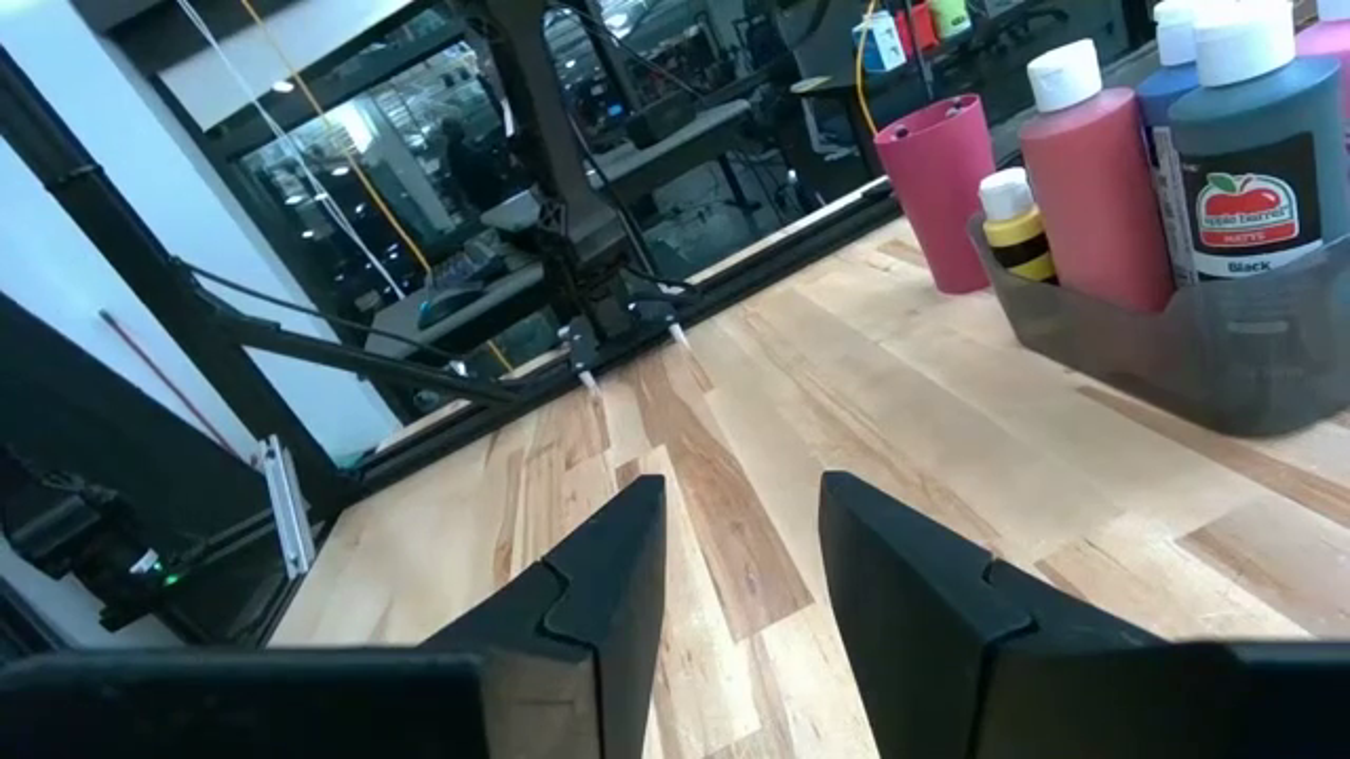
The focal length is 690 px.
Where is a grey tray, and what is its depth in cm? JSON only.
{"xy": [1235, 359], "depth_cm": 27.8}
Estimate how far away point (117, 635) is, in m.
0.768
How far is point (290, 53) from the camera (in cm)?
337.6
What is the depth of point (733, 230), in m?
3.932
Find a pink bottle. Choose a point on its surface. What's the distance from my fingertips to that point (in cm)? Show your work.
Where the fingertips would meet: pixel (758, 500), depth ≈ 10.9 cm
Pink bottle: pixel (1085, 154), depth ≈ 30.8 cm
Ahead = object depth - fingertip depth = 30.8 - 10.9 = 19.9 cm
Right of the fingertips ≈ 16.8 cm
Down from the fingertips ≈ -12.2 cm
Distance = √(ahead² + right² + down²) = √(19.9² + 16.8² + (-12.2)²) = 28.8 cm
